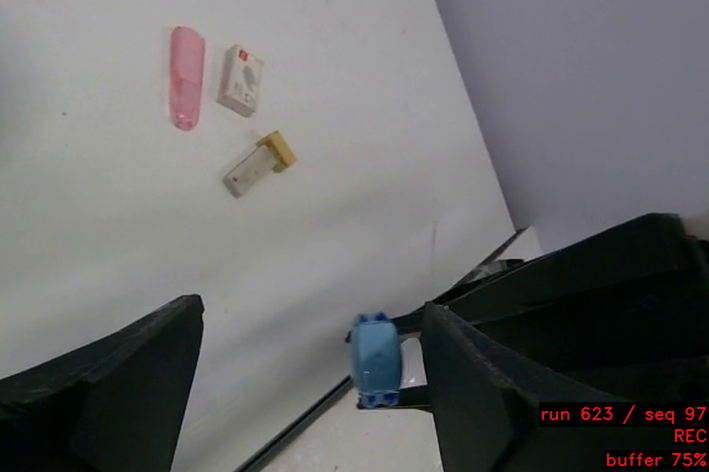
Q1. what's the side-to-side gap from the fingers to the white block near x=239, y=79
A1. 7.2 cm left.

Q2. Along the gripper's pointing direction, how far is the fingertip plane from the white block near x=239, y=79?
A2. Approx. 29.7 cm.

